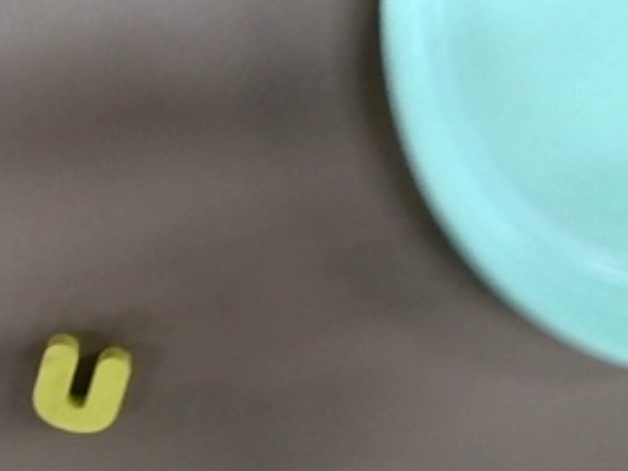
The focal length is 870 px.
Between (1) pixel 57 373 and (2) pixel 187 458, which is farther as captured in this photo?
(2) pixel 187 458

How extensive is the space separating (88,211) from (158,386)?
0.053m

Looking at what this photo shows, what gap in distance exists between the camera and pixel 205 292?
0.235 m

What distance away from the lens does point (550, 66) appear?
232 millimetres

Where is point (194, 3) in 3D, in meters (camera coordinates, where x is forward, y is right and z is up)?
(0.213, -0.030, 0.058)

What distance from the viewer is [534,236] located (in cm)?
23.8

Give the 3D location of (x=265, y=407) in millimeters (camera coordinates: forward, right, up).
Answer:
(247, -14, -48)

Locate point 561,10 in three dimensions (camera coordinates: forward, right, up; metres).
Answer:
(0.228, 0.062, 0.057)

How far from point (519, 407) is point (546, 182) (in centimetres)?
6.7

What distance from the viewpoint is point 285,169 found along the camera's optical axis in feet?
0.753

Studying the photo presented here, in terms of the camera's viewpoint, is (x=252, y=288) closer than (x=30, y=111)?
No

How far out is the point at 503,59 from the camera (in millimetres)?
228

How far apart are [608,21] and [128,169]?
0.422 ft

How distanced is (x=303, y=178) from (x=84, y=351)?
0.249 feet

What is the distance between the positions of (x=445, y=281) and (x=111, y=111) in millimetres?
102

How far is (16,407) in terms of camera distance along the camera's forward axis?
0.766 ft

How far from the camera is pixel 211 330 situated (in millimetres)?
238

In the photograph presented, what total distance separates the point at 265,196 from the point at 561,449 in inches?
4.64

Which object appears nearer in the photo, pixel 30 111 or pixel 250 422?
pixel 30 111

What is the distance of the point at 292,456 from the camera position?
253 millimetres

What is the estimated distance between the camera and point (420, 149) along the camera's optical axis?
0.206 meters
